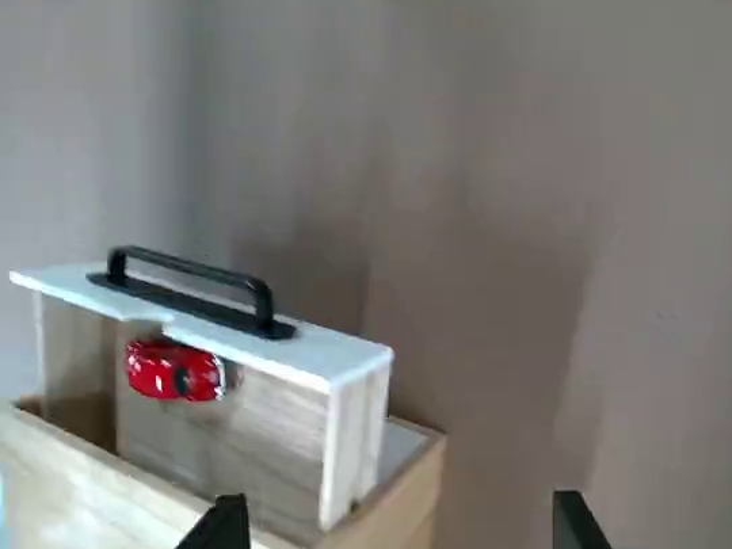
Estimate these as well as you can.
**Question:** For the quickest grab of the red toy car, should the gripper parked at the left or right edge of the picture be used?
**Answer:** Left.

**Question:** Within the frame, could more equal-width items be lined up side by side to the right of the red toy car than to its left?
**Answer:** Yes.

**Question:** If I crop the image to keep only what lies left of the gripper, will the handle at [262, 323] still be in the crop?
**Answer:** Yes.

